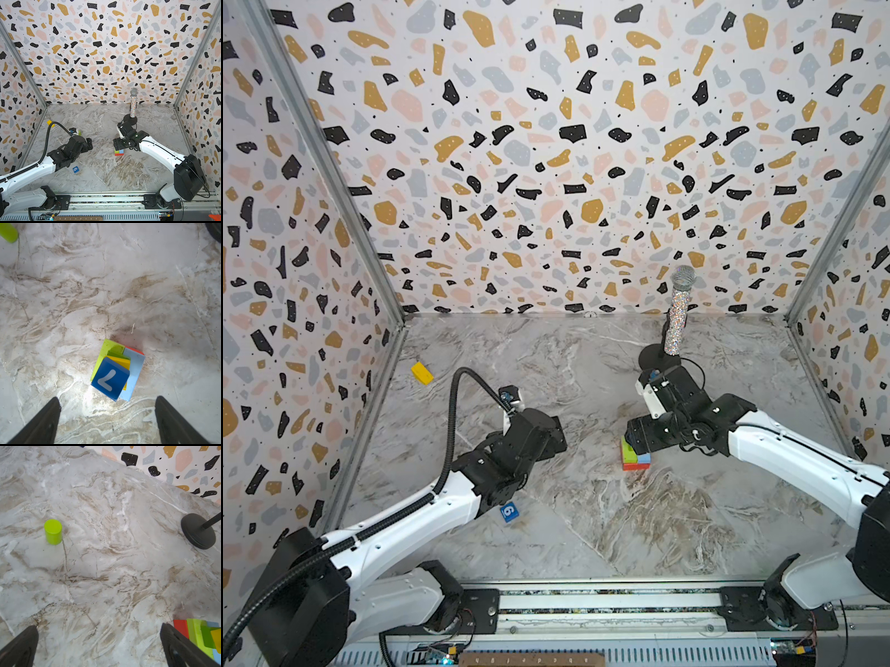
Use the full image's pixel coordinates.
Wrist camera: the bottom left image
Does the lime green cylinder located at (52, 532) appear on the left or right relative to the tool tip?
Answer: Confirmed: left.
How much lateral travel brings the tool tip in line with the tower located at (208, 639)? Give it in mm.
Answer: For the tower located at (208, 639): 177 mm to the right.
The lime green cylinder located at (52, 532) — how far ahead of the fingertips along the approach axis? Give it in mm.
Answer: 152 mm.
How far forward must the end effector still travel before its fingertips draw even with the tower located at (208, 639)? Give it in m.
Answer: About 0.06 m.
